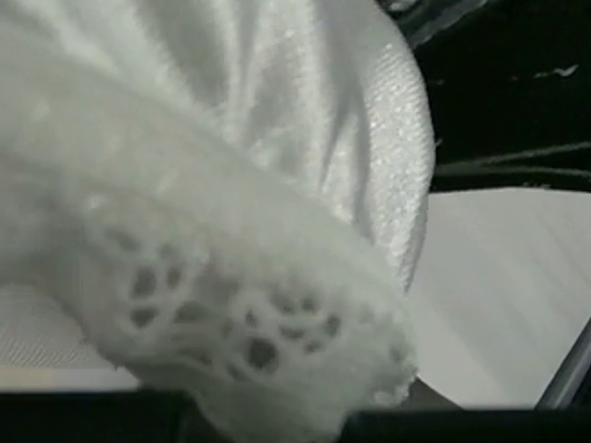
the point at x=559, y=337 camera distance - 23.0 inches.
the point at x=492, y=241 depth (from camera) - 23.3 inches.
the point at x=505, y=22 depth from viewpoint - 2.7 inches.
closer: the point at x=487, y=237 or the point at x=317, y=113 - The point at x=317, y=113.
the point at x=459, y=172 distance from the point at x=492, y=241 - 20.9 inches.
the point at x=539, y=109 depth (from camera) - 3.1 inches.
